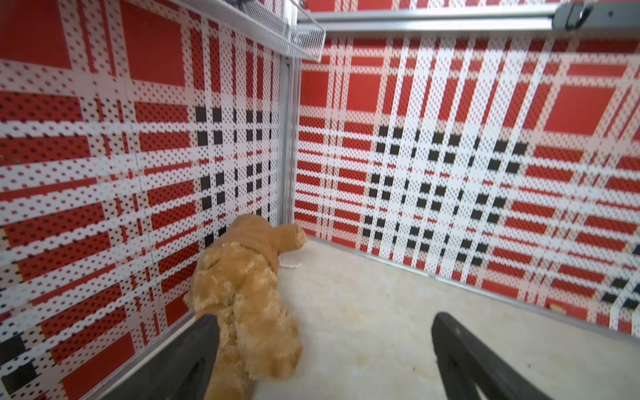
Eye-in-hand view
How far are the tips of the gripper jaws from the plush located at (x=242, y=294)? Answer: 204 millimetres
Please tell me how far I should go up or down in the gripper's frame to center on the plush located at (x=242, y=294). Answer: 128 millimetres down
